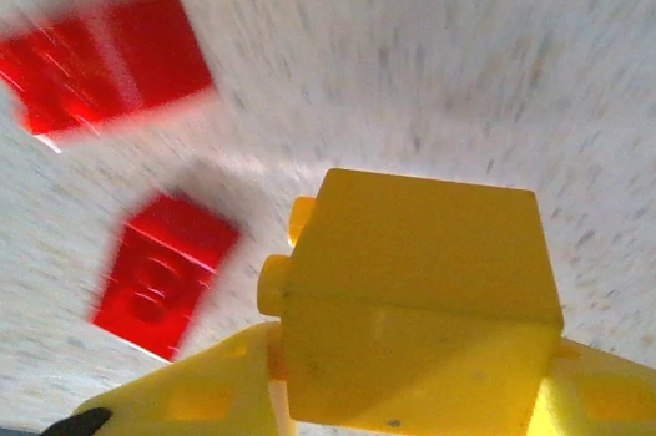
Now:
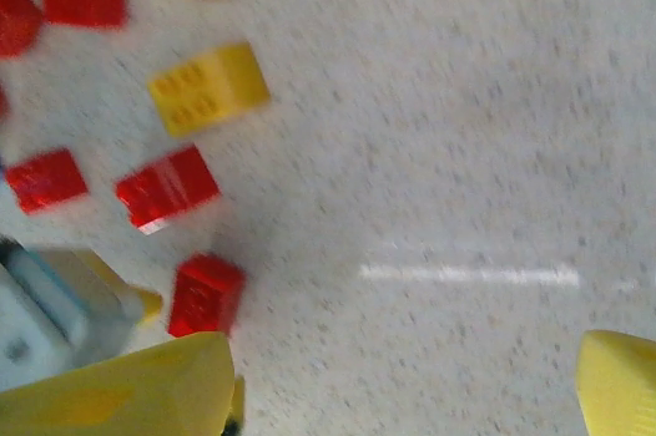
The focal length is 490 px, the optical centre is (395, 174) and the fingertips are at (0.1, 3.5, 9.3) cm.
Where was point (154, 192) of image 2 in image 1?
[78, 68]
